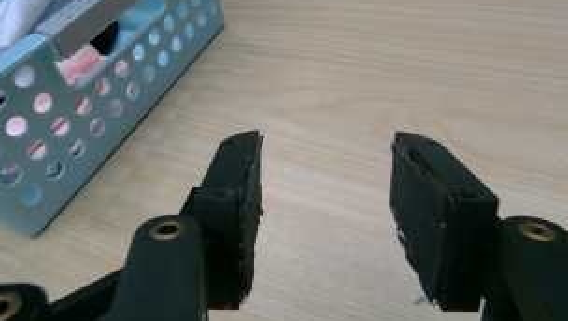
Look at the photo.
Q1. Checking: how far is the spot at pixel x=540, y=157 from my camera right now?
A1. 18.7 cm

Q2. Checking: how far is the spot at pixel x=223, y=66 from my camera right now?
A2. 26.9 cm

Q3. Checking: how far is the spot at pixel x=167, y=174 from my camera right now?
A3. 21.5 cm

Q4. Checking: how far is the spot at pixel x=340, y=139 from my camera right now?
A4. 21.2 cm

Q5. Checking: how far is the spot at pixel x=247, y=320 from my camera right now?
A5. 16.1 cm

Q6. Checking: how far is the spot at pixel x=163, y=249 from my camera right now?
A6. 6.5 cm

